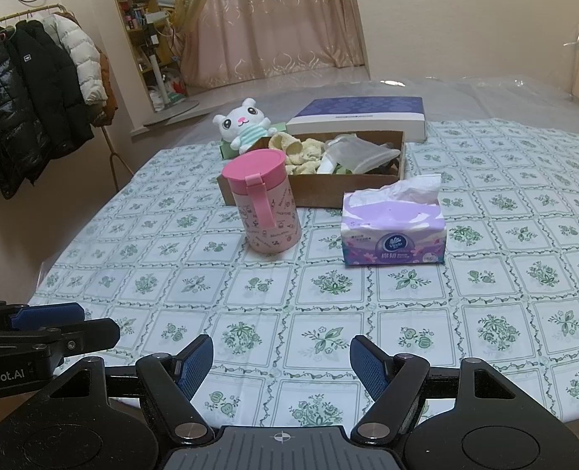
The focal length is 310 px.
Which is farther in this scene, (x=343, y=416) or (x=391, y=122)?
(x=391, y=122)

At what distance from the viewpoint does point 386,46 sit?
1.28 metres

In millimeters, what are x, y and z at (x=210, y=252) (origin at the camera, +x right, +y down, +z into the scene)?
(-131, 28, 510)

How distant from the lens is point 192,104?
1.84 meters

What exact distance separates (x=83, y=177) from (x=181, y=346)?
159.2 centimetres

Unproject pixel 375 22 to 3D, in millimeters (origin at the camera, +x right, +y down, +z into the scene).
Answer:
(419, -1049, 1219)

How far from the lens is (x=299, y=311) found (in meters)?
0.37

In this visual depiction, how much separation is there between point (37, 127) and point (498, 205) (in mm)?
1380

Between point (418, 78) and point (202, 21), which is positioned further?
point (202, 21)

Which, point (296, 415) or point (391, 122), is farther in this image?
point (391, 122)

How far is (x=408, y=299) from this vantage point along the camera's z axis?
34.6 cm

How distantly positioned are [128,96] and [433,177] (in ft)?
6.57

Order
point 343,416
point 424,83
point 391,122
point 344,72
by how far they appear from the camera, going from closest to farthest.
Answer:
point 343,416 < point 391,122 < point 424,83 < point 344,72

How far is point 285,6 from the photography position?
5.949 ft

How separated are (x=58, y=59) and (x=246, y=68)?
5.022 feet

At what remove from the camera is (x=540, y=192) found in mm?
449

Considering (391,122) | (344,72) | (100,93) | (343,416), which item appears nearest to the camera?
(343,416)

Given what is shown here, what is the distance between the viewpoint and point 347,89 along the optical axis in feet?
4.12

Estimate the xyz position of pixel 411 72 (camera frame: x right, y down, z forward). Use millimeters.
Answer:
(616, -837, 1337)

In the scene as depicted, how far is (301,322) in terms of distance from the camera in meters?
0.36

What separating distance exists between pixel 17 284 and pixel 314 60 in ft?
7.78

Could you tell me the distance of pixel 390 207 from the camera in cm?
38.3

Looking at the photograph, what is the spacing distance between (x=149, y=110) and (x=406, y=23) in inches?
67.58
